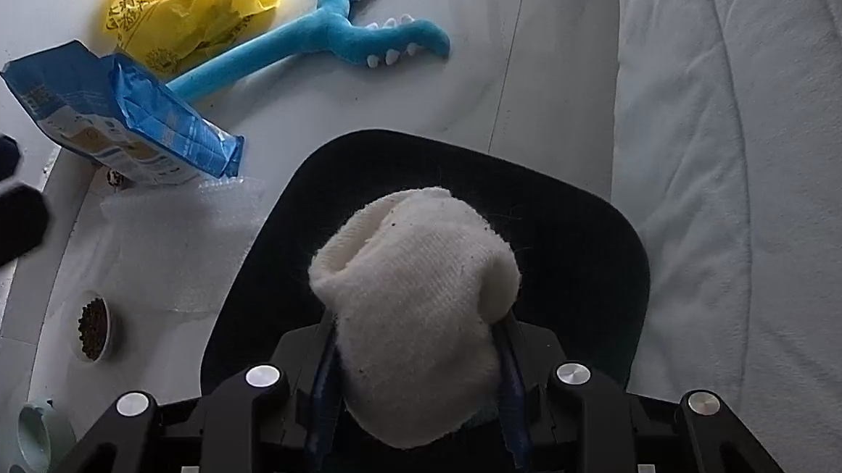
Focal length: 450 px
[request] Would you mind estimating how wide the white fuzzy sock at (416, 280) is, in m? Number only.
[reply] 0.040
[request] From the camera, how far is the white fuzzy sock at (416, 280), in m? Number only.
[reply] 0.086
